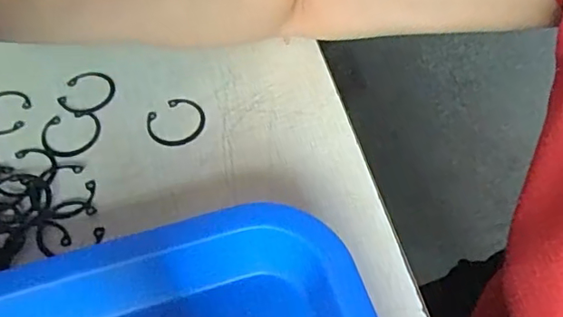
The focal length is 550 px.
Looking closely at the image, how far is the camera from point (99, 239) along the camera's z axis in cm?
30.2

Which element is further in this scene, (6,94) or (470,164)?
(470,164)

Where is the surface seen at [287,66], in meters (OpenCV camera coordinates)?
(0.004, -0.062, 0.370)

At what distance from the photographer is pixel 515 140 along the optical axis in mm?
1219

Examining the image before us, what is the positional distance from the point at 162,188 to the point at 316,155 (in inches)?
3.65

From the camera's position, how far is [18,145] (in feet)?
1.103

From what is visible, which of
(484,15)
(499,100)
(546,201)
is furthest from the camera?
(499,100)

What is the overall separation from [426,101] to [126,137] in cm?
96.4

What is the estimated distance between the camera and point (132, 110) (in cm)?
35.2

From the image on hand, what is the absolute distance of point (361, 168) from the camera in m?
0.320

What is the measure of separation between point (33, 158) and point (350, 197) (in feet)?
0.623

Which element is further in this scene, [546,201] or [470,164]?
[470,164]

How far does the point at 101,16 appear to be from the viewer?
24.1cm

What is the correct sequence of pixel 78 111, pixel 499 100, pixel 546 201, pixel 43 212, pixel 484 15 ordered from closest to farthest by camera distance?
pixel 546 201 → pixel 484 15 → pixel 43 212 → pixel 78 111 → pixel 499 100

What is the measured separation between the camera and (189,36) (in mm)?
298

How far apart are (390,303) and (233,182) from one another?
0.111 meters

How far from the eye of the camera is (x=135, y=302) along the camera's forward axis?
0.272 m

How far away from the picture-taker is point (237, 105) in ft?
1.155

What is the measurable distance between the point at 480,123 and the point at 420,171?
16.7 cm

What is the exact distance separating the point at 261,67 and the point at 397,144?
0.896 m

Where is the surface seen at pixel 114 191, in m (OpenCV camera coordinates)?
(-0.097, 0.019, 0.319)

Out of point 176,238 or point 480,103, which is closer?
point 176,238

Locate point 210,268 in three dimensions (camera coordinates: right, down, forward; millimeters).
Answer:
(-35, 54, 271)
